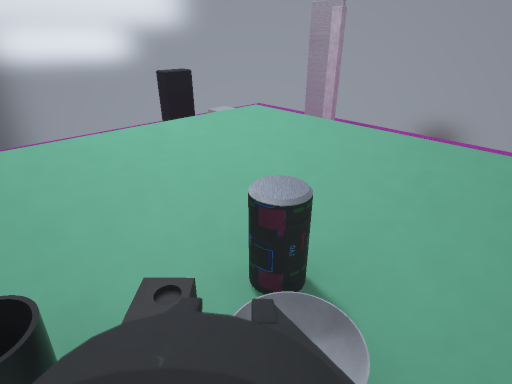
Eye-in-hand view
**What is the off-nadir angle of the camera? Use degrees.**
64°.

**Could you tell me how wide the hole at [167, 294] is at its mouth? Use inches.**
0.9 inches.

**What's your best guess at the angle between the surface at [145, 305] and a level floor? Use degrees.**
0°.

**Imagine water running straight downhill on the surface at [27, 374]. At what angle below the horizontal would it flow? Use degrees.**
88°.

